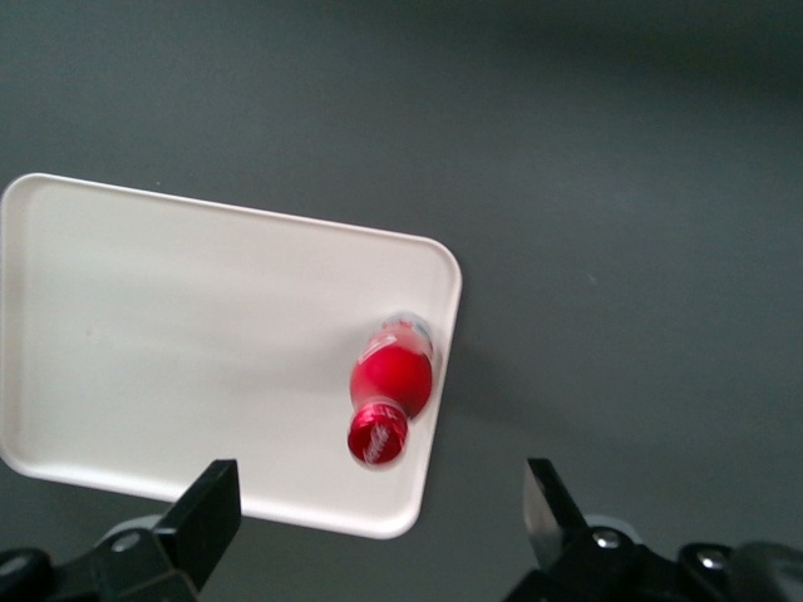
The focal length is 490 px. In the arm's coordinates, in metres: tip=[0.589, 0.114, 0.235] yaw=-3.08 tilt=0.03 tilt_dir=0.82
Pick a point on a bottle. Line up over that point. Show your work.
Bottle: pixel (392, 375)
Spot straight below the gripper: (397, 356)
Error right in the image: about -0.002 m
Error up in the image: about -0.007 m
Image right, in the arm's axes = (cos(yaw), sin(yaw)) = (cos(-3.08), sin(-3.08)) = (-0.998, -0.062)
Image up, in the arm's axes = (-sin(yaw), cos(yaw)) = (0.062, -0.998)
Move = error right * image right + error up * image up = -0.002 * (-0.998, -0.062) + (-0.007) * (0.062, -0.998) = (0.002, 0.007) m
Goal = tip + move = (0.589, 0.114) + (0.002, 0.007) = (0.591, 0.121) m
Length of the move = sqrt(0.002^2 + 0.007^2) = 0.007 m
Lined up to begin with (within 0.02 m)? 0.007 < 0.02, so yes
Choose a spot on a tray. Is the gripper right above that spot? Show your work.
Tray: pixel (182, 332)
Spot straight below the gripper: (397, 356)
Error right in the image: about -0.188 m
Error up in the image: about -0.007 m, after correcting for the viewing angle (in raw pixels, the point is above the landing spot)
Image right, in the arm's axes = (cos(yaw), sin(yaw)) = (cos(-3.08), sin(-3.08)) = (-0.998, -0.062)
Image up, in the arm's axes = (-sin(yaw), cos(yaw)) = (0.062, -0.998)
Move = error right * image right + error up * image up = -0.188 * (-0.998, -0.062) + (-0.007) * (0.062, -0.998) = (0.187, 0.019) m
Goal = tip + move = (0.589, 0.114) + (0.187, 0.019) = (0.776, 0.133) m
Length of the move = sqrt(0.187^2 + 0.019^2) = 0.188 m
Lined up (within 0.02 m)? 0.188 >= 0.02, so no
